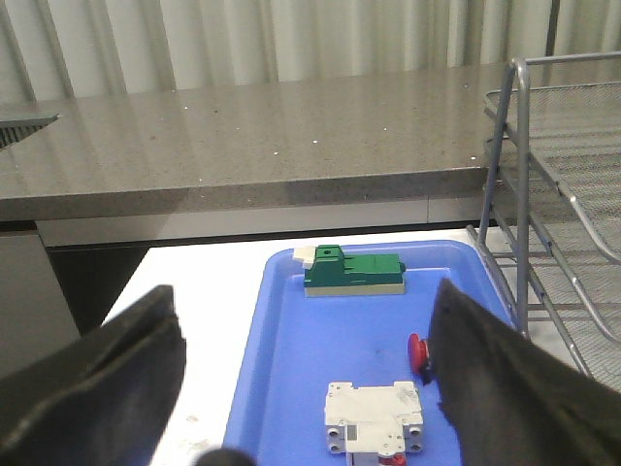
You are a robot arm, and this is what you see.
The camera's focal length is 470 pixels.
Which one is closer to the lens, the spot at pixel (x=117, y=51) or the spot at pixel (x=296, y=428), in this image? That's the spot at pixel (x=296, y=428).
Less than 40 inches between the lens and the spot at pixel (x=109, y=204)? yes
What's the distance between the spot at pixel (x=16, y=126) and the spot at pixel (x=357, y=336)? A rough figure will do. The distance is about 40 inches.
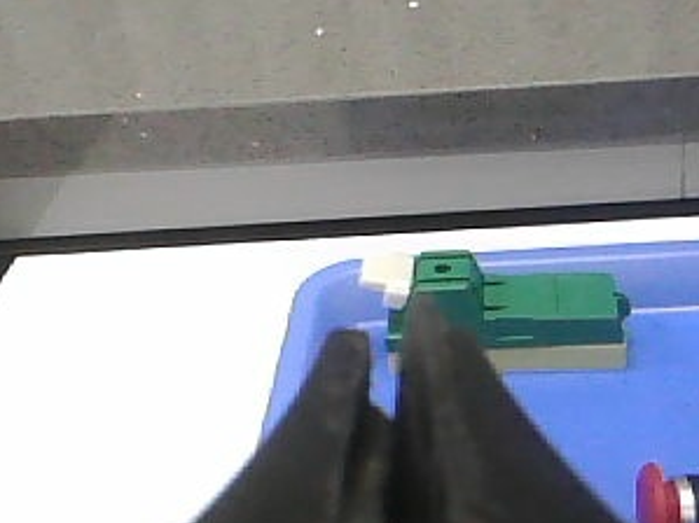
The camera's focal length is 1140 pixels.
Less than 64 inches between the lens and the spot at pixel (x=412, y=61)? yes
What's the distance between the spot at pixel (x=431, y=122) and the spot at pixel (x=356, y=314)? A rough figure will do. The distance is about 5 inches.
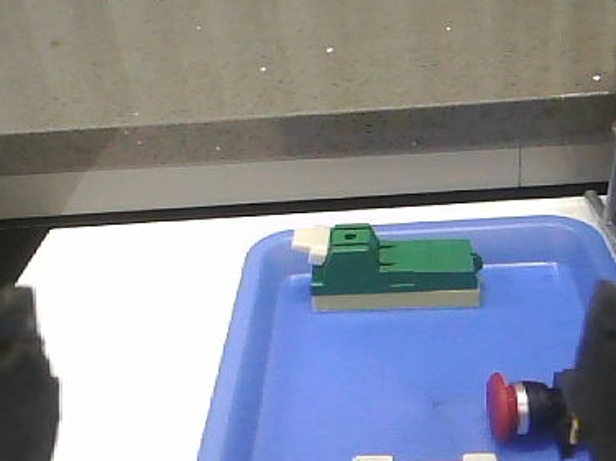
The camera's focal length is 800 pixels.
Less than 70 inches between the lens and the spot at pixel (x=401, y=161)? yes
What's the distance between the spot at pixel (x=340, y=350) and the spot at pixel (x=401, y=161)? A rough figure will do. The distance is about 8 inches.
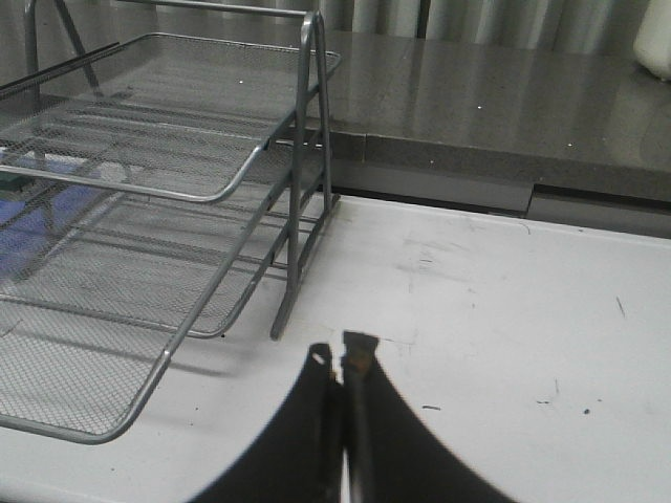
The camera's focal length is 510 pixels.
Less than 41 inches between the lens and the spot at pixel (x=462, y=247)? yes
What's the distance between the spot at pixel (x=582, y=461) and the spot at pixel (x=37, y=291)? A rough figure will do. The distance is about 20 inches.
